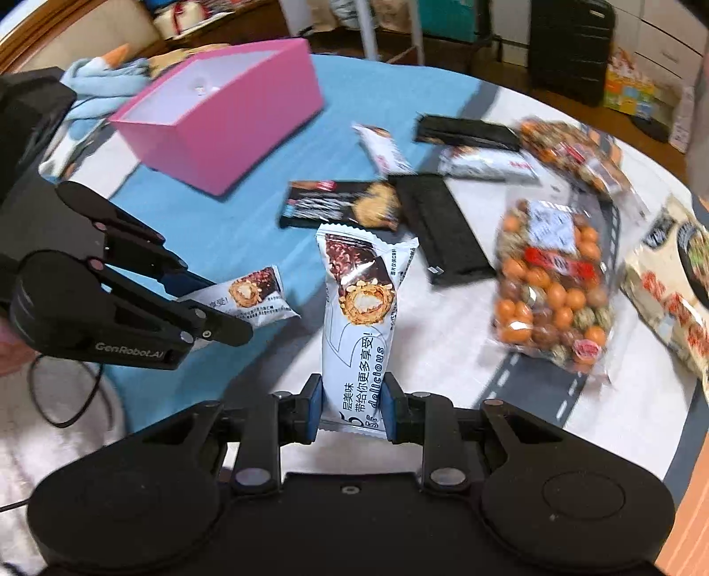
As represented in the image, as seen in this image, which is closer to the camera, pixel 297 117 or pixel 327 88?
pixel 297 117

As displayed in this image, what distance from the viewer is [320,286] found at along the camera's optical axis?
10.59 inches

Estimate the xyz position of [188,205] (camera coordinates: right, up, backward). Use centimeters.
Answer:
(-20.5, 12.8, -36.7)

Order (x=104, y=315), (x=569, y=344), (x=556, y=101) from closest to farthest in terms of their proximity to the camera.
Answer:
1. (x=104, y=315)
2. (x=569, y=344)
3. (x=556, y=101)

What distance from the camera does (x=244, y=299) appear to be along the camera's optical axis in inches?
7.66

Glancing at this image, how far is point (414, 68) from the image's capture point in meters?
0.42

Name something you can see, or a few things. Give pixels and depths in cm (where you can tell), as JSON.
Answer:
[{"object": "black cracker pack", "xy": [336, 206], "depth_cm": 29.3}, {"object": "noodle packet", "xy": [674, 301]}]

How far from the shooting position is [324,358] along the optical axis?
133 millimetres

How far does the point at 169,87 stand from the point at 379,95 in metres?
0.37

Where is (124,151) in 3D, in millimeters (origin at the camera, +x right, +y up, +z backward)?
(-487, 336, -527)

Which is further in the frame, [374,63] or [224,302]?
[374,63]

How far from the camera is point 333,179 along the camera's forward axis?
32.8 cm

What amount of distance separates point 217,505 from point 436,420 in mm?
58

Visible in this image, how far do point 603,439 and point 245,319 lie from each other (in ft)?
0.83

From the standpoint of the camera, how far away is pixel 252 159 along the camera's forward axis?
1.164 feet

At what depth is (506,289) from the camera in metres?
0.21

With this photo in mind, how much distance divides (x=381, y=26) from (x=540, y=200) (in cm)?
150.6

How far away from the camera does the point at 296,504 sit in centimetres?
5.1
